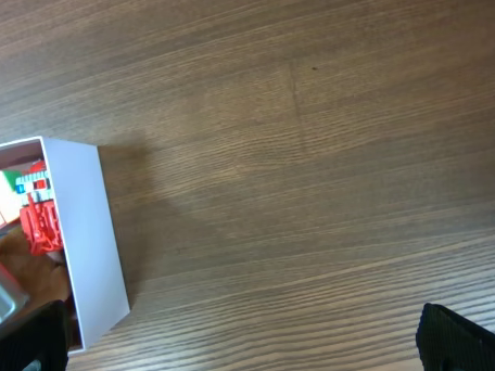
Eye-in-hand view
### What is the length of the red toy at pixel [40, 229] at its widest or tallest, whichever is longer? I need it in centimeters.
Somewhere around 7.7 cm.

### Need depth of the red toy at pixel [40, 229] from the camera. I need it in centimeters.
32.5 cm or so.

